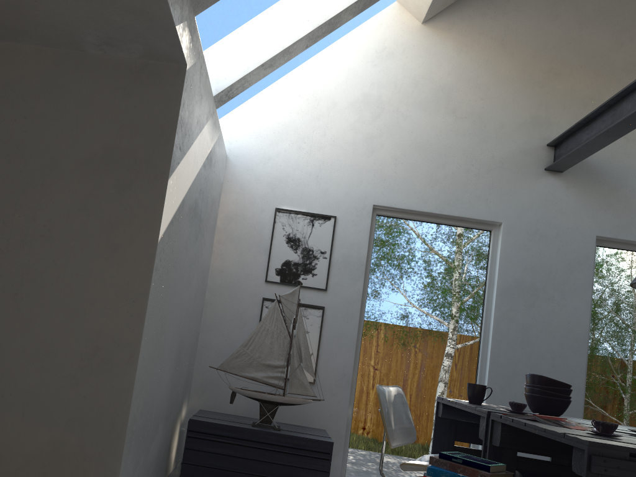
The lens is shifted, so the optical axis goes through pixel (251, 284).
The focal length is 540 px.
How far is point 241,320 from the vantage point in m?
4.11

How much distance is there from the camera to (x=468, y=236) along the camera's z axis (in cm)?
421

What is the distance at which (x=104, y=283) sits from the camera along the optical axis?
2355 mm

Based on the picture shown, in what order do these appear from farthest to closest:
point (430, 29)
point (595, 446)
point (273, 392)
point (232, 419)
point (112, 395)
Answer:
point (430, 29), point (273, 392), point (232, 419), point (112, 395), point (595, 446)

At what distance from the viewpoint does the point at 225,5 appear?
1139 cm

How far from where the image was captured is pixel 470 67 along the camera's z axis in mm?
4269

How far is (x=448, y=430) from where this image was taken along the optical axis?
10.6 ft

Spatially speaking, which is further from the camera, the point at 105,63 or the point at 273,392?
the point at 273,392

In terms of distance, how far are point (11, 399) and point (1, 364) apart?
155 millimetres

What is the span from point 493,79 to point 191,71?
2822 mm

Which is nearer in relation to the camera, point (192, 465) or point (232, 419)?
point (192, 465)

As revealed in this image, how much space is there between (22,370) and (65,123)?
1110mm

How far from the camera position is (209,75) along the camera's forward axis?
3.28 m

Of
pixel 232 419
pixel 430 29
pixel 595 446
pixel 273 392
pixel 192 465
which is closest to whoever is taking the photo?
pixel 595 446

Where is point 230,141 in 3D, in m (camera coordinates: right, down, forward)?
(-0.15, -1.12, 4.27)

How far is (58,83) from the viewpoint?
2.47m

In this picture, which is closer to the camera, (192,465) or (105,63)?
(105,63)

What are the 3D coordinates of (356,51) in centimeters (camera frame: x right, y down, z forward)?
(86, -186, 432)

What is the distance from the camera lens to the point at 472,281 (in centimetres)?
417

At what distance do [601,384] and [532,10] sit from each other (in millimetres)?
2943

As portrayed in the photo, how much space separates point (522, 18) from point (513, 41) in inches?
8.1

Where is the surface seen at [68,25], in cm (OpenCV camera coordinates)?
(-75, -108, 227)

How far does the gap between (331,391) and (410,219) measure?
4.81 feet
